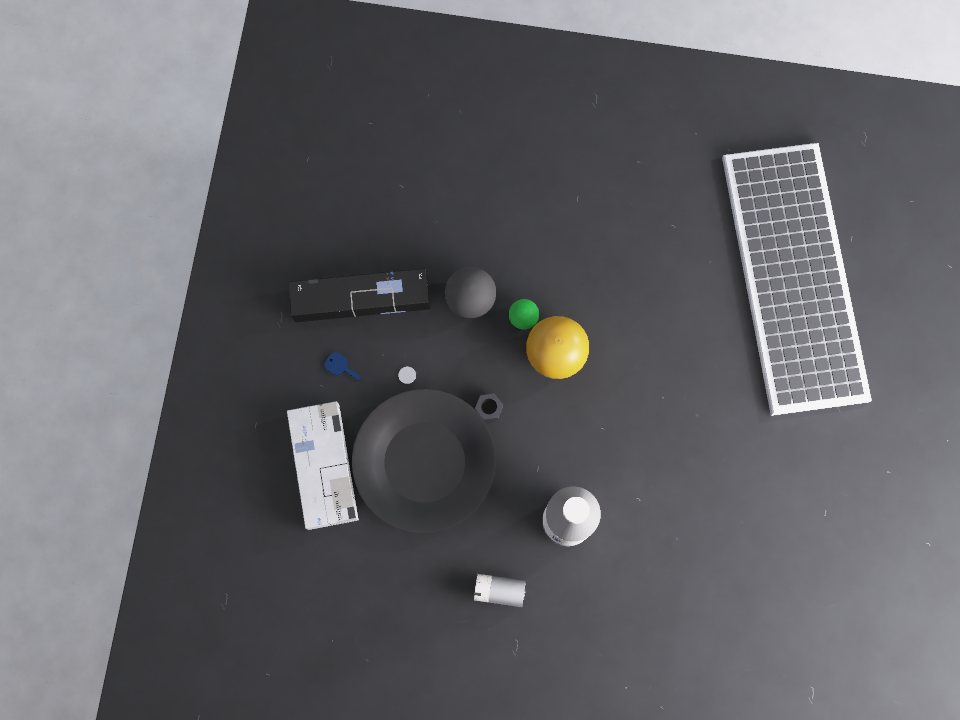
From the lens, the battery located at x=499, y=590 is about 1.51 metres away.
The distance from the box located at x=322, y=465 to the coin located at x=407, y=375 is 0.16 metres.
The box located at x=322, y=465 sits 1.54 metres from the camera.
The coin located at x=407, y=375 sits 1.60 metres from the camera.
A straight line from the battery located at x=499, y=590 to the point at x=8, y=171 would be 1.39 metres long.
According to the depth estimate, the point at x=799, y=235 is 1.62 metres from the camera.
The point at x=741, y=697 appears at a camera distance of 1.51 metres.
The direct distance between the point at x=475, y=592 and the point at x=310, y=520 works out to 0.23 metres.
